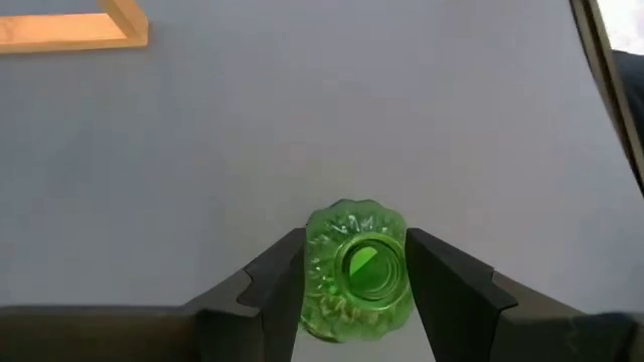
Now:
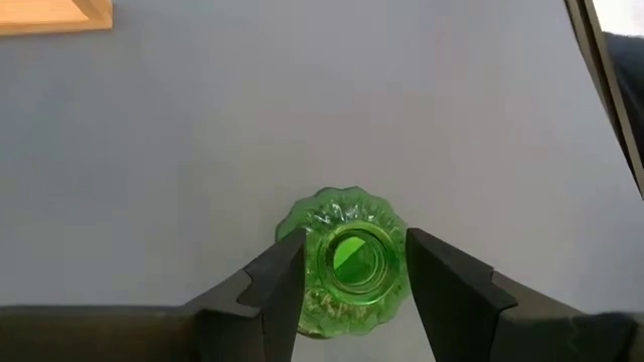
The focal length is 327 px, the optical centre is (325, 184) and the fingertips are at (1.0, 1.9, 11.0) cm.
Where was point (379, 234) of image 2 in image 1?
[393, 245]
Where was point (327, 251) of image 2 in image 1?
[343, 260]
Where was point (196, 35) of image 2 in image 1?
[223, 52]
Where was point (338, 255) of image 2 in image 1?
[354, 264]
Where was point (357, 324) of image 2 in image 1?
[369, 329]
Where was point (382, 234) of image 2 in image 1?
[396, 245]
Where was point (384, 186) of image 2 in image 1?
[397, 195]
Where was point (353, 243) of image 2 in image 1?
[367, 252]
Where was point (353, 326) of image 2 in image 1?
[365, 331]
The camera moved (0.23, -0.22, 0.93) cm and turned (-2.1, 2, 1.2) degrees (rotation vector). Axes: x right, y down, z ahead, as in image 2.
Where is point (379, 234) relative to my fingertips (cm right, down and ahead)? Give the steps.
In image 1: (393, 245)
Lens distortion: small
With the camera's turn undone = (393, 245) rotated by (2.1, -2, -1.2) degrees = (382, 231)
Shift in x = 382 - 379 = 3 px, too small to triangulate
Depth by eye ≈ 11.1 cm
Right of the camera = (x - centre x) * depth / focal length = (379 - 325) * 11.1 / 327 = 1.8 cm
Down from the camera = (y - centre y) * depth / focal length = (234 - 184) * 11.1 / 327 = 1.7 cm
From the fingertips = (right, down, depth) - fingertips = (1.8, 1.7, 11.1) - (1.0, 1.9, 11.0) = (0.8, -0.2, 0.1) cm
Is that point where the fingertips would close? yes
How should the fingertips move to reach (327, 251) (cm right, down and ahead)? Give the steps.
In image 1: (343, 260)
Lens distortion: small
With the camera's turn undone = (343, 260) rotated by (2.1, -2, -1.2) degrees = (333, 247)
Shift in x = 333 - 327 = 6 px, too small to triangulate
Depth by eye ≈ 10.9 cm
Right of the camera = (x - centre x) * depth / focal length = (327 - 325) * 10.9 / 327 = 0.1 cm
Down from the camera = (y - centre y) * depth / focal length = (251 - 184) * 10.9 / 327 = 2.2 cm
From the fingertips = (right, down, depth) - fingertips = (0.1, 2.2, 10.9) - (1.0, 1.9, 11.0) = (-0.9, 0.3, -0.1) cm
Is that point where the fingertips would close? yes
